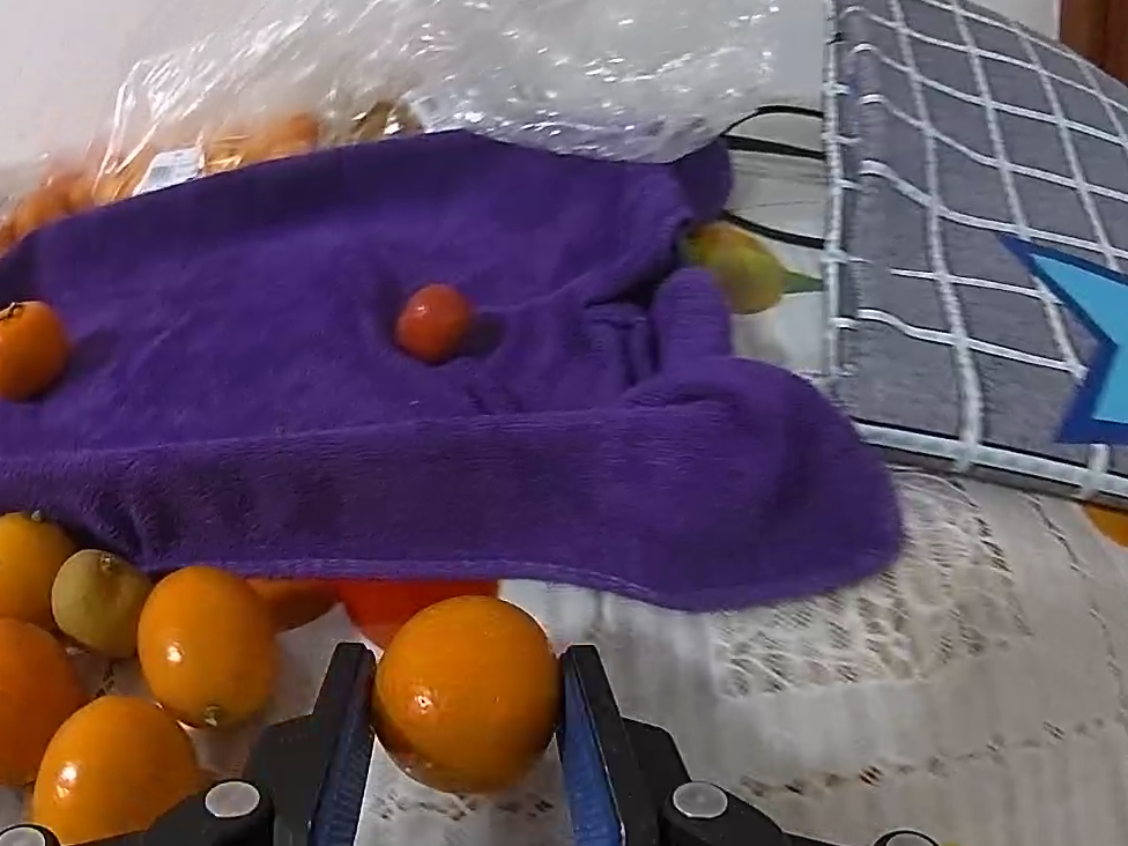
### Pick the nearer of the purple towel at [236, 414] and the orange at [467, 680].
the orange

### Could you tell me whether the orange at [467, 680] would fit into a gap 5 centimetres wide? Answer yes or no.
yes

